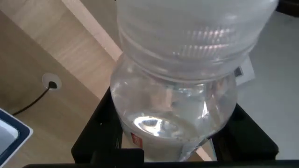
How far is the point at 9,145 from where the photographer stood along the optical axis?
0.919ft

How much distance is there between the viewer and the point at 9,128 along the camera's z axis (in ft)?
0.944

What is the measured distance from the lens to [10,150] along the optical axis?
27.5 cm

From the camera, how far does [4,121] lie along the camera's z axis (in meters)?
0.283

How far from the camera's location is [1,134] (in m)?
0.278

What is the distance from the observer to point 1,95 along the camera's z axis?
0.311 meters
